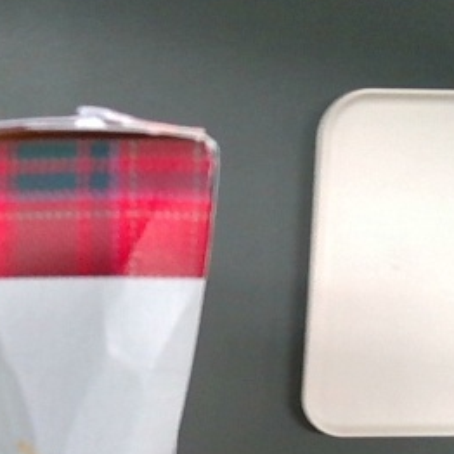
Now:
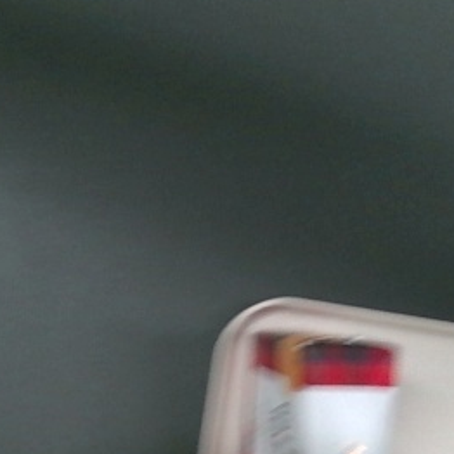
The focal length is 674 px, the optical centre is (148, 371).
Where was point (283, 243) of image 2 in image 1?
[360, 46]
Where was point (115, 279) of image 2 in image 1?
[234, 94]
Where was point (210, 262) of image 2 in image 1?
[305, 70]
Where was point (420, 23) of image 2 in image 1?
out of view
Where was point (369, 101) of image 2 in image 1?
out of view
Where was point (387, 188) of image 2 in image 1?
out of view
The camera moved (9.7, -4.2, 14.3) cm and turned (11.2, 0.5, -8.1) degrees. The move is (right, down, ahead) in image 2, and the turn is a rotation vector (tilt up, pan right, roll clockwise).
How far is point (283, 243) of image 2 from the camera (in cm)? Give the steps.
Same point in image 1: (360, 46)
Lens distortion: small
Without the rotation = (360, 46) rotated by (-11.2, -0.5, 8.1) degrees = (372, 226)
Disparity in x = 372 - 283 = 89 px
Pixels from centre = 372 - 148 = 224 px
Depth = (focal length * move right - pixels from centre * move ahead) / disparity = (674 * 9.7 - 224 * 14.3) / 89 = (6537.8 - 3203.2) / 89 = 3334.6 / 89 = 37.5 cm
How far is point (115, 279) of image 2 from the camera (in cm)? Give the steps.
Same point in image 1: (234, 94)
Lens distortion: small
Without the rotation = (234, 94) rotated by (-11.2, -0.5, 8.1) degrees = (250, 251)
Disparity in x = 250 - 115 = 135 px
Pixels from centre = 250 - 148 = 102 px
Depth = (focal length * move right - pixels from centre * move ahead) / disparity = (674 * 9.7 - 102 * 14.3) / 135 = (6537.8 - 1458.6) / 135 = 5079.2 / 135 = 37.6 cm
